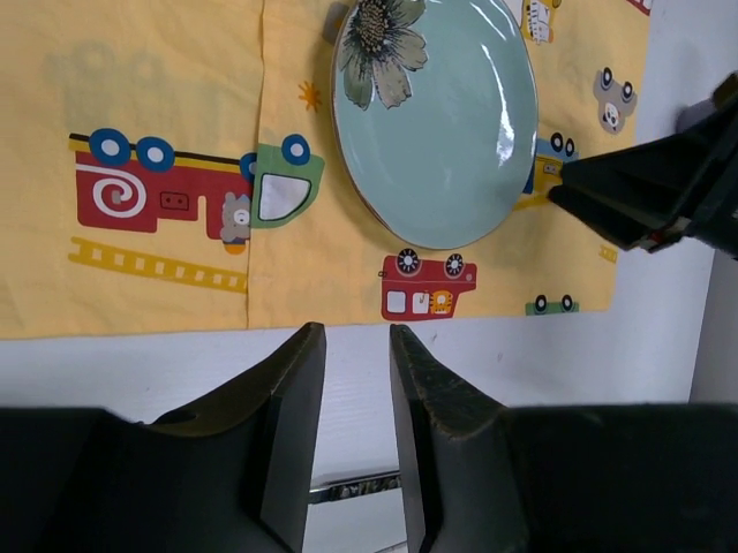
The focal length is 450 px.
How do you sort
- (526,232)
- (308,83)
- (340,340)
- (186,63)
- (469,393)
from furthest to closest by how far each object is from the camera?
1. (526,232)
2. (340,340)
3. (308,83)
4. (186,63)
5. (469,393)

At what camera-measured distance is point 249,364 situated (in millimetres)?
288

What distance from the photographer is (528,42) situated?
1.266ft

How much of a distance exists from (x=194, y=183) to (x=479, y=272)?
0.243m

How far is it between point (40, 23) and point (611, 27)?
0.485 metres

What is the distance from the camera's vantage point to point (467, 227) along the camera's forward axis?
1.163 feet

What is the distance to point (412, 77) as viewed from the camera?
318 mm

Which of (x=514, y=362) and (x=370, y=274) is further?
(x=514, y=362)

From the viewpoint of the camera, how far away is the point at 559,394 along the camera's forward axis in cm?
49.4

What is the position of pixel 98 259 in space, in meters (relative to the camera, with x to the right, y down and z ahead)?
(-0.143, -0.012, 0.233)

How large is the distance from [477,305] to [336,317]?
143 mm

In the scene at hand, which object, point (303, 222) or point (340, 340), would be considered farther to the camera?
point (340, 340)

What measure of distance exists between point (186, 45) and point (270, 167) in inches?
3.03

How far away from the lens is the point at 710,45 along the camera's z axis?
0.577 meters

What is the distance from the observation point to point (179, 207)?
25.1 centimetres

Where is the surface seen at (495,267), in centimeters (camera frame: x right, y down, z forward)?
(11.0, -1.4, 40.4)

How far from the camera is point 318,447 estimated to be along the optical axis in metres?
0.327

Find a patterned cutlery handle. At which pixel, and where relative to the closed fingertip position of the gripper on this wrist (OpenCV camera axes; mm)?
[352,490], offset (-10, 143, 196)

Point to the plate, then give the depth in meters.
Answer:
[444,115], 0.339 meters
